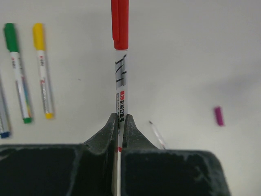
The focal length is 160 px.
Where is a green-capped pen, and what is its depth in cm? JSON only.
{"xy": [16, 69], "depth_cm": 21.6}
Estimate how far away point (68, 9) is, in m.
0.26
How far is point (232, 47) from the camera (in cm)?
39.3
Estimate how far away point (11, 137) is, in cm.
20.8
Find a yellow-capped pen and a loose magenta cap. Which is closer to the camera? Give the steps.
Yellow-capped pen: at (42, 69), depth ~ 23.0 cm
Loose magenta cap: at (219, 115), depth ~ 34.0 cm
Compare the depths: 23.0 < 34.0
Answer: yellow-capped pen
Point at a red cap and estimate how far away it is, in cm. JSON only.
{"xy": [119, 24], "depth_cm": 10.7}
